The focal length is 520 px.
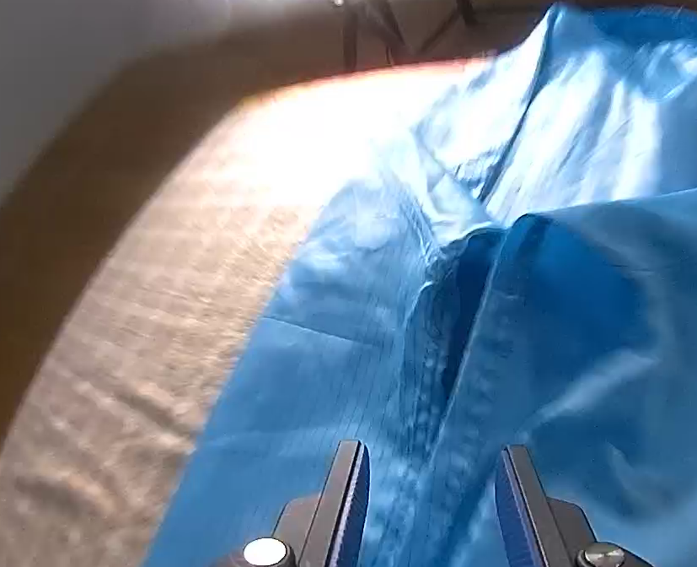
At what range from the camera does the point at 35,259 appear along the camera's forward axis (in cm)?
144.1

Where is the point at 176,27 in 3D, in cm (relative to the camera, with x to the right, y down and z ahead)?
(-83.0, -118.9, 212.2)

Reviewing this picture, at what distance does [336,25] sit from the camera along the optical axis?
4.600 feet

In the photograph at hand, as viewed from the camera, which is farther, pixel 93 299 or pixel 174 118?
pixel 174 118

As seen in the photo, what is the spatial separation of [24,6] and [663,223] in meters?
2.641

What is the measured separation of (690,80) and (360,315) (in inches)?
9.50

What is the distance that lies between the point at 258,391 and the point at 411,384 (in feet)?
0.267

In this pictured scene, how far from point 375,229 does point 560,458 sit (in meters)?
0.158

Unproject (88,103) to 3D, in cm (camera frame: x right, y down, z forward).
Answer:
(-132.6, -90.6, 226.3)

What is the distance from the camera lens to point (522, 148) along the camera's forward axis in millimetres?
274

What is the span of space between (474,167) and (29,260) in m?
1.643

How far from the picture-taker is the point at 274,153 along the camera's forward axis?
438 millimetres

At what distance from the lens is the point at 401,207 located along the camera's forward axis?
28.2 centimetres

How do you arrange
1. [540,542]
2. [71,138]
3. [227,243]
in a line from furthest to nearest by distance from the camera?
[71,138] → [227,243] → [540,542]

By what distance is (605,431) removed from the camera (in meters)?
0.162

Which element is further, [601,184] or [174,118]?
[174,118]

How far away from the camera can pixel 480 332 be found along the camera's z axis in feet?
0.644

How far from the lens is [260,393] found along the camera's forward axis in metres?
0.251

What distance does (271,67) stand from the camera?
1.387m

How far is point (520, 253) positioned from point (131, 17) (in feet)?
8.820

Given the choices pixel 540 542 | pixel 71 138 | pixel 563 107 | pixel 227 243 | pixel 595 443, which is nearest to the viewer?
pixel 540 542

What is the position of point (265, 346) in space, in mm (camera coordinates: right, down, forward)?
(-43, 32, 268)

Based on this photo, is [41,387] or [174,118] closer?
[41,387]
